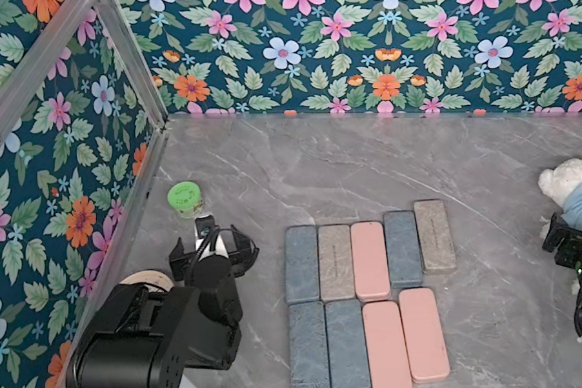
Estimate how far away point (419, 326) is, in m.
0.858
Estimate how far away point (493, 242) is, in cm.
99.3
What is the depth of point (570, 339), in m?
0.864
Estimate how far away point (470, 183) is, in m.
1.094
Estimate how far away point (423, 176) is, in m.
1.102
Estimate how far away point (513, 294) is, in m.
0.920
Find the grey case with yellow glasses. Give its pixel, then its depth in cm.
(345, 321), 85.8 cm
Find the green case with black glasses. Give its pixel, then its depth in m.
(435, 244), 0.959 m
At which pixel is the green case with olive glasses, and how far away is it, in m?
(402, 247), 0.948 m
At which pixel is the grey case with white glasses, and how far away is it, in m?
(310, 374), 0.802 m
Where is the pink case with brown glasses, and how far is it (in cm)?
(369, 248), 95.3 cm
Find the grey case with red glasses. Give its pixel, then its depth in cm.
(301, 264), 92.9 cm
